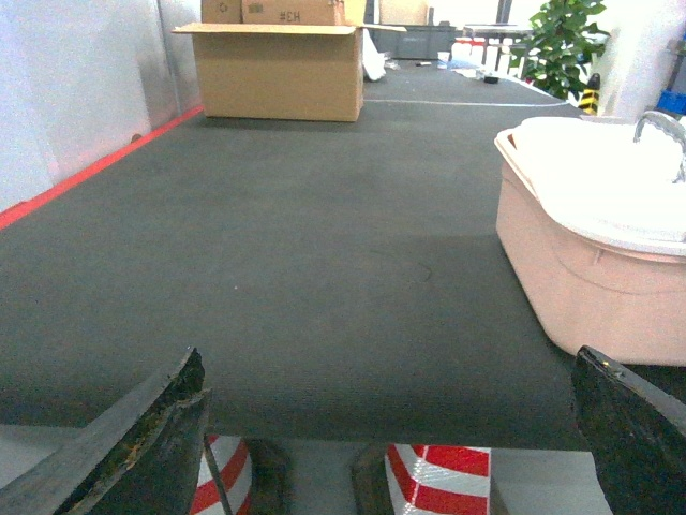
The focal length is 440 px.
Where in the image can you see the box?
(284, 75)

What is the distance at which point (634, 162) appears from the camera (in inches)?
16.79

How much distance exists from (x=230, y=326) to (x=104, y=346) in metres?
0.12

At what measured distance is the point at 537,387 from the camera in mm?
400

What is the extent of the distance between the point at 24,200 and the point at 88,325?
455 mm

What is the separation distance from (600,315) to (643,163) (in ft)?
0.55

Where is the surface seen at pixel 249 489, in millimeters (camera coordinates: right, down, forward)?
(-247, 536, 1033)

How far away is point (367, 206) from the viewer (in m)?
0.74

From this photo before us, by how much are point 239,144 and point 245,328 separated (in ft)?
2.38

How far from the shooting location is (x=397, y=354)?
0.43m

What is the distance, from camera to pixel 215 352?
42.8 cm

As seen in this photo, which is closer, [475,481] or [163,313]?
[163,313]

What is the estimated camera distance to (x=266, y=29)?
3.659 feet

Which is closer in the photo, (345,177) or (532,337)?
(532,337)

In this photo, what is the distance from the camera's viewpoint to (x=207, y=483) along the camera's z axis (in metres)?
0.83

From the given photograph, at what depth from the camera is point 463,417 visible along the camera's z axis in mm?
391

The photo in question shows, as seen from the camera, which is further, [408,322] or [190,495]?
[408,322]

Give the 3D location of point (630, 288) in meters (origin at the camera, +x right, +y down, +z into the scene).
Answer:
(0.223, 0.017, 0.344)
